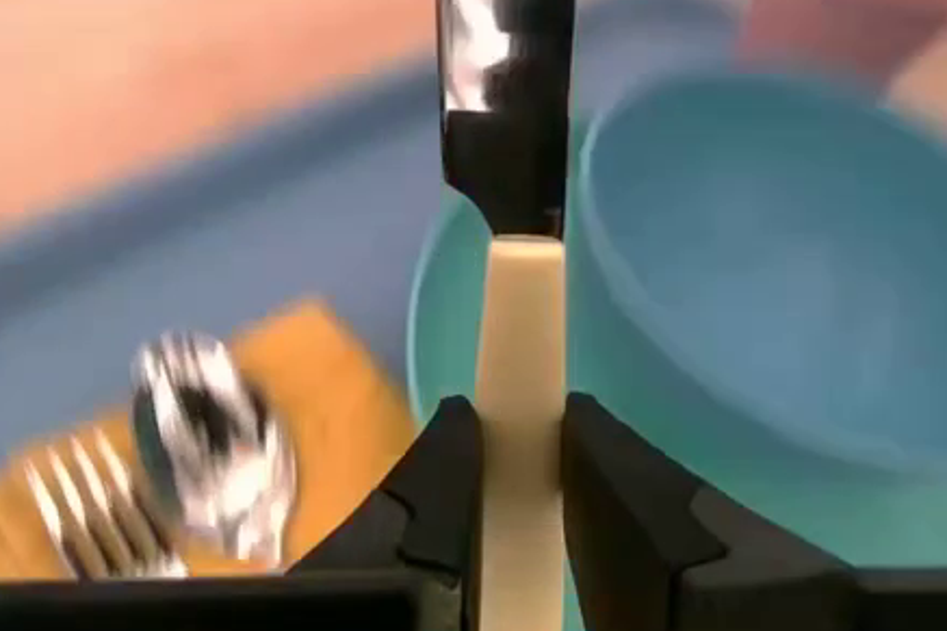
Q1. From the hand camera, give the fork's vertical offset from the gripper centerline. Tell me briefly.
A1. Roughly 7.2 cm down.

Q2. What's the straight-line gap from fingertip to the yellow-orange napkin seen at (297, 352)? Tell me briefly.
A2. 14.3 cm.

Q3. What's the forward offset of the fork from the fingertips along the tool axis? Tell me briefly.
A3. The fork: 6.1 cm.

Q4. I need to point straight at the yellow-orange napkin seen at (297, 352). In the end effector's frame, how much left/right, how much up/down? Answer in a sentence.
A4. Go 6.1 cm to the left and 4.4 cm down.

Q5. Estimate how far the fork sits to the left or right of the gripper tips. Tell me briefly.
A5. 10.3 cm to the left or so.

